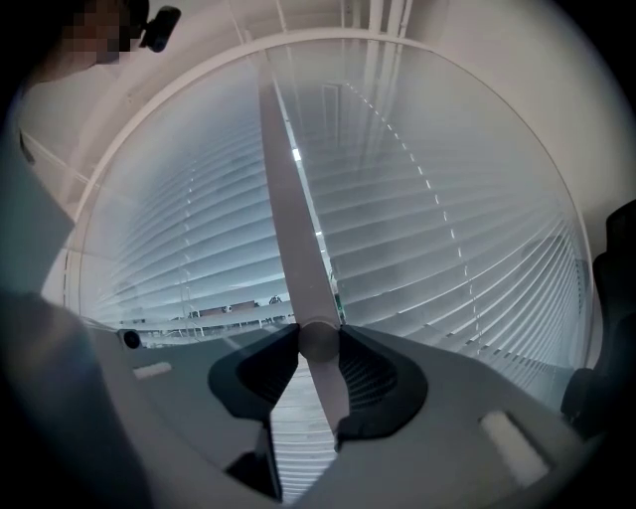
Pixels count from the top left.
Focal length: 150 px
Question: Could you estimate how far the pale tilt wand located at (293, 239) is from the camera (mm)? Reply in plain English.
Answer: The distance between the lens and the pale tilt wand located at (293, 239) is 108 mm.

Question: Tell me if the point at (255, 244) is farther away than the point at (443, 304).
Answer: yep

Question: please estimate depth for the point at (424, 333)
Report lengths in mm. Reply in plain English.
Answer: The camera sees the point at (424, 333) at a depth of 131 mm.

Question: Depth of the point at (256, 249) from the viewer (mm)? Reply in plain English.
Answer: In this image, the depth of the point at (256, 249) is roughly 186 mm.

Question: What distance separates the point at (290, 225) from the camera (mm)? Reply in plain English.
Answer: Relative to the camera, the point at (290, 225) sits at a depth of 109 mm.

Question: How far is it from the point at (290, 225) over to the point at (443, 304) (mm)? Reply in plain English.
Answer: The distance from the point at (290, 225) to the point at (443, 304) is 181 mm.

